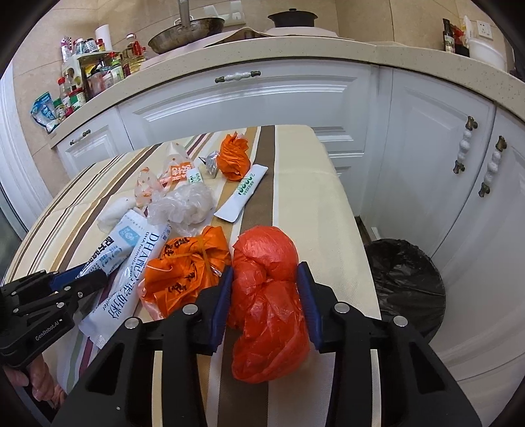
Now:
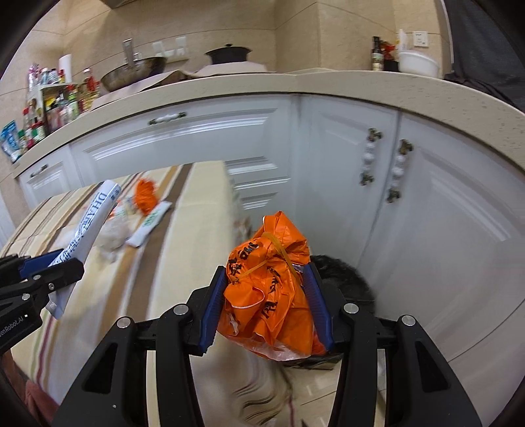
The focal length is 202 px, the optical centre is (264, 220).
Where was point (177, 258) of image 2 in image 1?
[298, 241]
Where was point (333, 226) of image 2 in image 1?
[411, 210]
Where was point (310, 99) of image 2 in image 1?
[391, 73]
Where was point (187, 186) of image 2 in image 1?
[277, 149]
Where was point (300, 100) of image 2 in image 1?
[379, 73]
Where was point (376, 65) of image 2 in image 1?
[448, 48]
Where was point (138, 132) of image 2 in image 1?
[201, 91]
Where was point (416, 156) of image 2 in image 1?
[509, 155]
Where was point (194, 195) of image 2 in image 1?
[292, 160]
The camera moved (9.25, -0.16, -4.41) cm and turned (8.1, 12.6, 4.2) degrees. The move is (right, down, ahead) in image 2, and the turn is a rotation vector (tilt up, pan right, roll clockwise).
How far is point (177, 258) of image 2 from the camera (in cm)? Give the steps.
In image 1: (298, 241)
Lens distortion: too large to triangulate
Estimated depth ≈ 21.1 cm
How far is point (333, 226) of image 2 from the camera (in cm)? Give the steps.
In image 1: (411, 210)
Lens distortion: too large to triangulate
Estimated depth ≈ 56.7 cm
